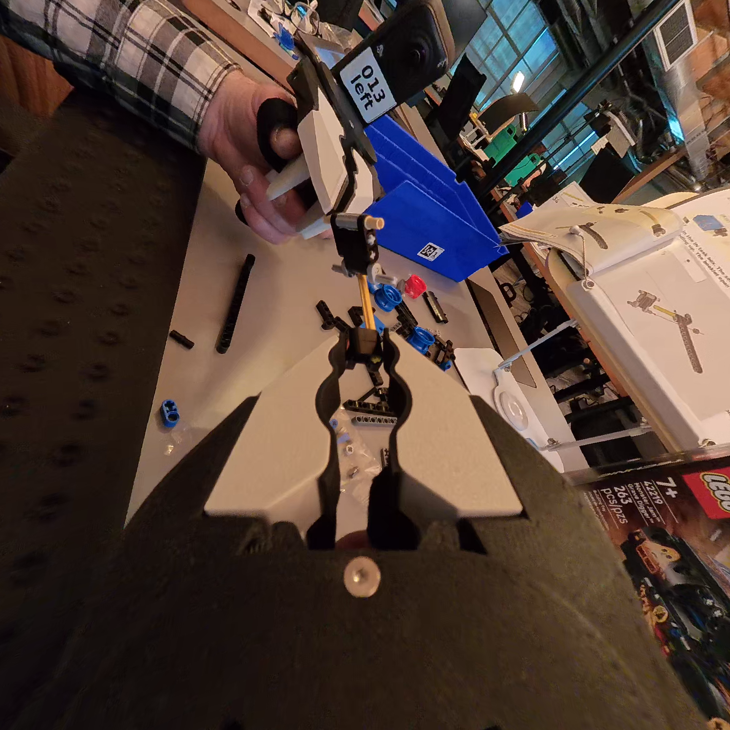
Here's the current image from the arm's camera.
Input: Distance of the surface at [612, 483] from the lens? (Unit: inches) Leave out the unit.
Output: 9.9
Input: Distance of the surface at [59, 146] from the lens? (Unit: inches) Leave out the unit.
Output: 8.2
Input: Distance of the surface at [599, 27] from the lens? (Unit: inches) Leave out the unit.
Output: 179.9
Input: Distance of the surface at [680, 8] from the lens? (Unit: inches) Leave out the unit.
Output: 137.9
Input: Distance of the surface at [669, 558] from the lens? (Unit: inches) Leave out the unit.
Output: 8.8
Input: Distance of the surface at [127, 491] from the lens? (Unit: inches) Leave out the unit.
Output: 5.9
